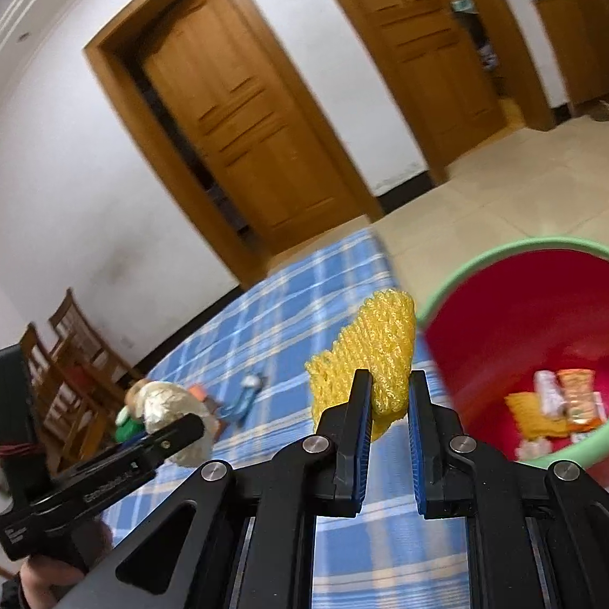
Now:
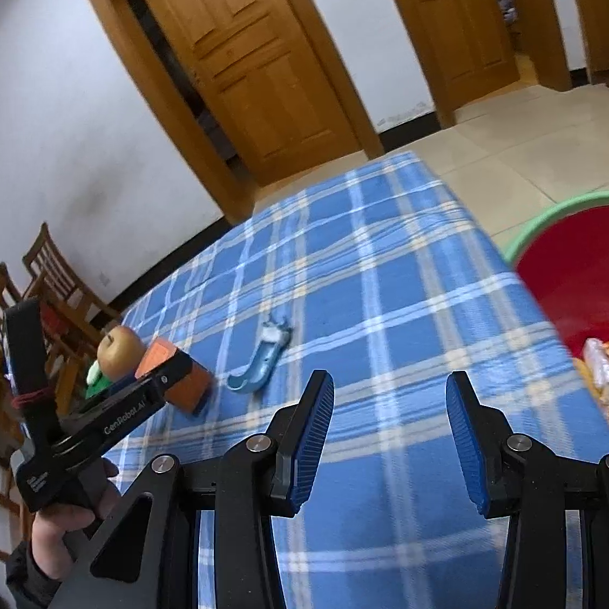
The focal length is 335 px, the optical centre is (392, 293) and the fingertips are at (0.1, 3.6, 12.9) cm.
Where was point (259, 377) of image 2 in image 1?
[241, 411]
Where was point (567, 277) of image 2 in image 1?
[508, 321]
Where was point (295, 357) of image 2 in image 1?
[266, 396]
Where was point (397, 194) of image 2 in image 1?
[348, 269]
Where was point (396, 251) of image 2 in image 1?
[338, 317]
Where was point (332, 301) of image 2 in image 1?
[293, 356]
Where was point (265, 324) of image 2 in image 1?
[248, 374]
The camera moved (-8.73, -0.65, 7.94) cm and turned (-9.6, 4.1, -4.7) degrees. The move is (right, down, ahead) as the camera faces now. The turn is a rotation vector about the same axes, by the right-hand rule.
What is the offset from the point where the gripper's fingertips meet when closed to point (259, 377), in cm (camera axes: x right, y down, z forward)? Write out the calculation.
Match in image 1: (241, 411)
Lens distortion: too large to triangulate
Depth ≈ 23.2 cm
Right of the camera ≈ -10.0 cm
Down from the camera ≈ 6.3 cm
Offset = (right, down, depth) - fingertips = (-10.0, 6.3, 23.2) - (0.1, 3.6, 12.9) = (-10.1, 2.7, 10.3) cm
Is that point where the fingertips would close? no
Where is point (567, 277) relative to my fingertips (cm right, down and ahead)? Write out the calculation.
Match in image 1: (508, 321)
Lens distortion: too large to triangulate
Depth ≈ 30.9 cm
Right of the camera ≈ 17.9 cm
Down from the camera ≈ -1.6 cm
Offset = (right, down, depth) - fingertips = (17.9, -1.6, 30.9) - (0.1, 3.6, 12.9) = (17.8, -5.2, 18.0) cm
Is that point where the fingertips would close? no
